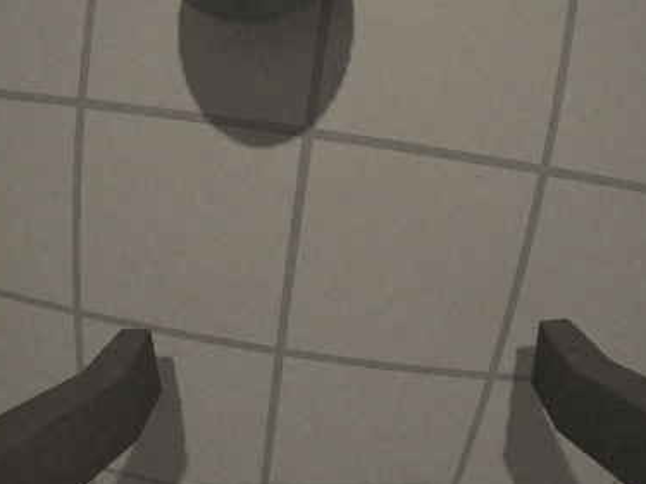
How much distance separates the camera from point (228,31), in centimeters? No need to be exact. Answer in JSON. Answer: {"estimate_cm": 12}
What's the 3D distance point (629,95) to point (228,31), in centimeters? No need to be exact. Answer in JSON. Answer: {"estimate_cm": 10}
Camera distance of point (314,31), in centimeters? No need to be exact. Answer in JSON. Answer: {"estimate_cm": 12}
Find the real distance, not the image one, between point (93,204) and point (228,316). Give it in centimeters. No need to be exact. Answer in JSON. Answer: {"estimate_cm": 4}
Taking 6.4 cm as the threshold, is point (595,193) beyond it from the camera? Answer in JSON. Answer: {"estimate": true}
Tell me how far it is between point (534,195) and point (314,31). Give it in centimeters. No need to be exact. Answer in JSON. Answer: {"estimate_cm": 6}
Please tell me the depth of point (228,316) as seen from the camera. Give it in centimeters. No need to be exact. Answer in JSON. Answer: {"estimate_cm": 14}
